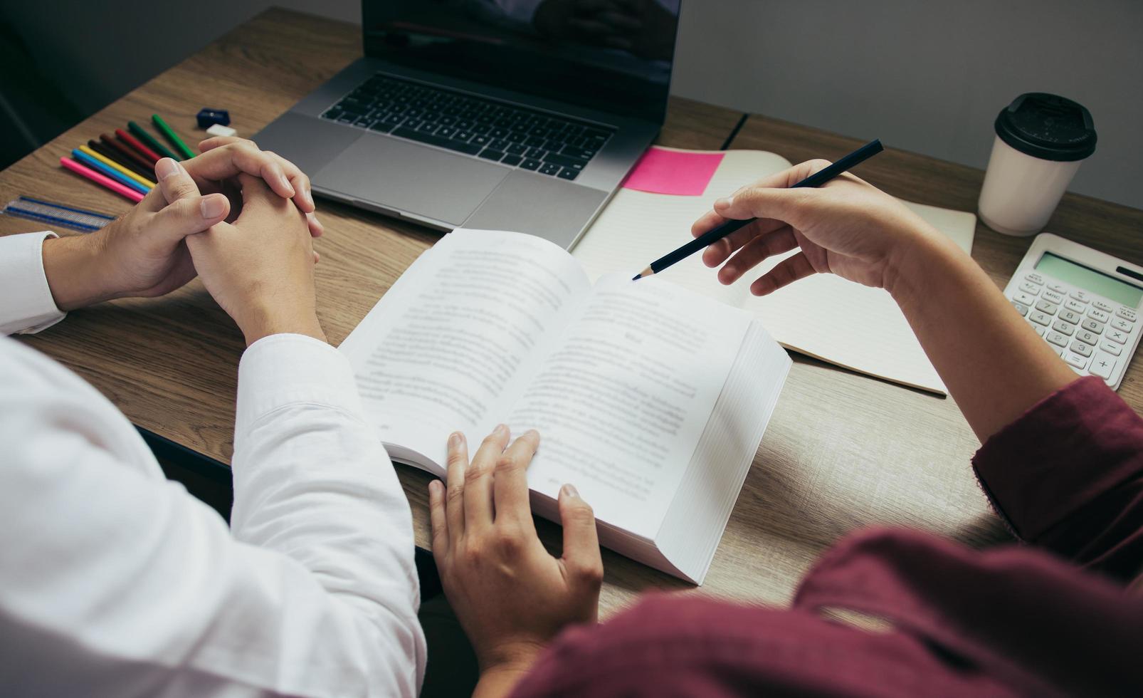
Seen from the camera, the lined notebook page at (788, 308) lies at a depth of 62.3 centimetres.
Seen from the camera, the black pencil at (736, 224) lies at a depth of 58.1 centimetres.
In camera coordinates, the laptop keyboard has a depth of 76.8 centimetres.
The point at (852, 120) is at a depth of 93.1 centimetres.
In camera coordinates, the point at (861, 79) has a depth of 89.8 centimetres.
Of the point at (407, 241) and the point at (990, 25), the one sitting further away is the point at (990, 25).
